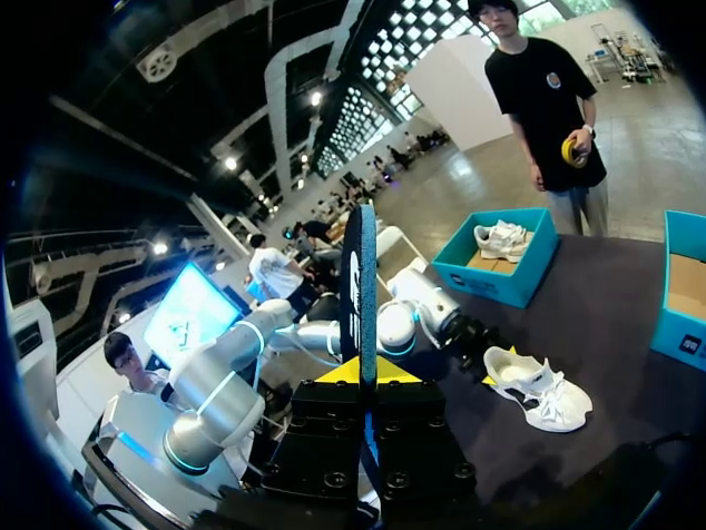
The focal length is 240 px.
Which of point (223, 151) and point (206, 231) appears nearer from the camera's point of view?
point (223, 151)

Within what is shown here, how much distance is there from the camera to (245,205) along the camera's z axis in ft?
23.77

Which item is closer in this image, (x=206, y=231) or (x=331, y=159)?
(x=206, y=231)

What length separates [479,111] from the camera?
160.15 inches

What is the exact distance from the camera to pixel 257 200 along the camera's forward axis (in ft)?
24.09

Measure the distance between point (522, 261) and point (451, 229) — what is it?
2593mm

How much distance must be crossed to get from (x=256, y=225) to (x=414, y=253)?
19.855 ft

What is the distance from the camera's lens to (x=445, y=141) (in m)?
6.39

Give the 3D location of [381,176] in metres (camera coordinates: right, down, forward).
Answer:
(0.914, -2.962, 7.400)

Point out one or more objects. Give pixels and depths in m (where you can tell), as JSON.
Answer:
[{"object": "insole", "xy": [360, 292]}, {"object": "shoe", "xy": [540, 390], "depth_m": 0.268}]

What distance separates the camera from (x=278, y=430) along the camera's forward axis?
2115 millimetres

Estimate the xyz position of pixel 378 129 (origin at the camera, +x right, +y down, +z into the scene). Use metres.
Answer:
(0.778, -4.619, 7.011)

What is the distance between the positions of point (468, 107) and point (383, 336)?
6.00 meters

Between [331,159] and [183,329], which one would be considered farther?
[331,159]

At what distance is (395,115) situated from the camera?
6.51 metres

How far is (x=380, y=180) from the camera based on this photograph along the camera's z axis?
24.476 ft

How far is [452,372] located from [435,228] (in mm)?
2947

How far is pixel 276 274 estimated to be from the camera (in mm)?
3025
